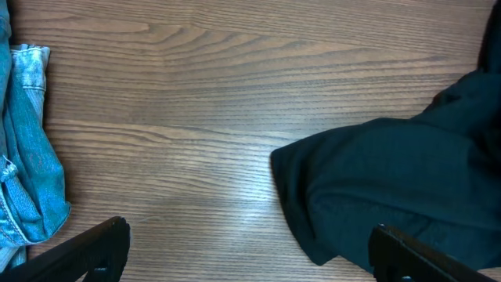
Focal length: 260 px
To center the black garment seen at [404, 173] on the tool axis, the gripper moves 6.3 inches right and 2.9 inches down.
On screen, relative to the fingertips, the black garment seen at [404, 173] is higher.
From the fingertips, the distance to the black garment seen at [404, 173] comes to 9.1 inches.
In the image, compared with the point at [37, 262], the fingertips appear higher.
